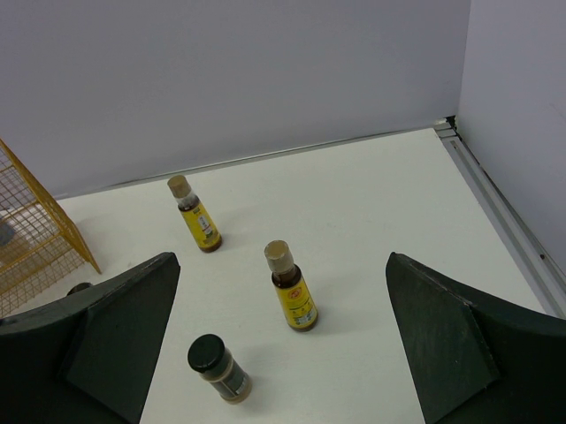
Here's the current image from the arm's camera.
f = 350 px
- The spot at pixel (x=502, y=39) is how far from the camera? Answer in a sentence.
- From the look of it, the spot at pixel (x=502, y=39) is 0.528 meters from the camera.
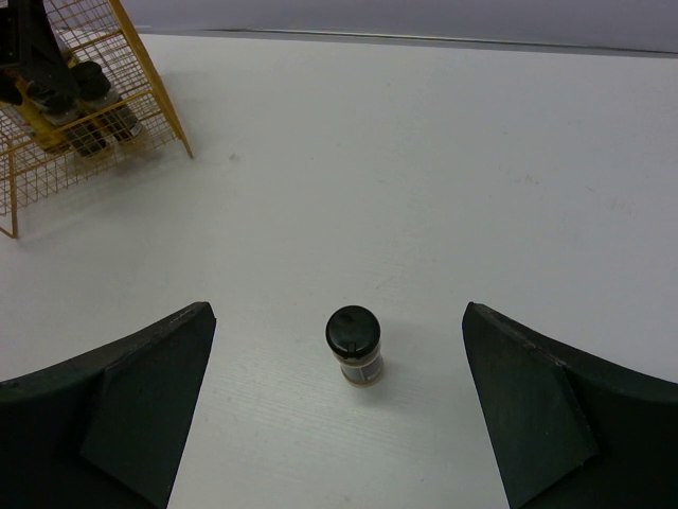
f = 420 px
- The spot at pixel (x=123, y=375) is how far from the camera? Answer in a sentence.
- From the look of it, the spot at pixel (x=123, y=375) is 0.089 meters from the camera.
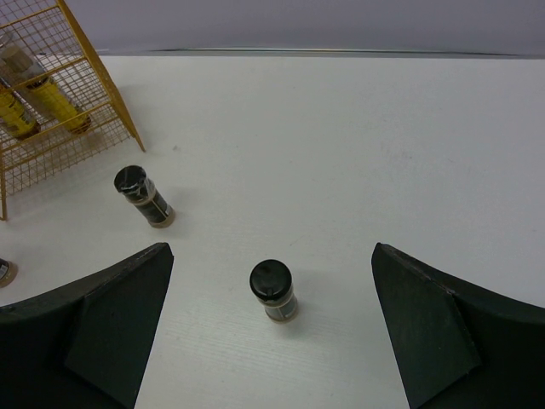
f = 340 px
- The spot at pixel (x=283, y=204) is how far from the camera? Answer in a sentence.
- From the look of it, the spot at pixel (x=283, y=204) is 0.486 meters from the camera.
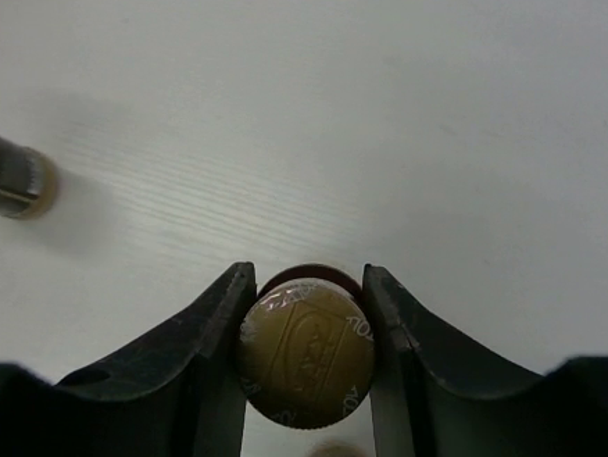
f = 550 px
- The spot at pixel (x=324, y=161) is how far from the camera? Answer in a sentence.
- From the look of it, the spot at pixel (x=324, y=161) is 0.300 meters from the camera.
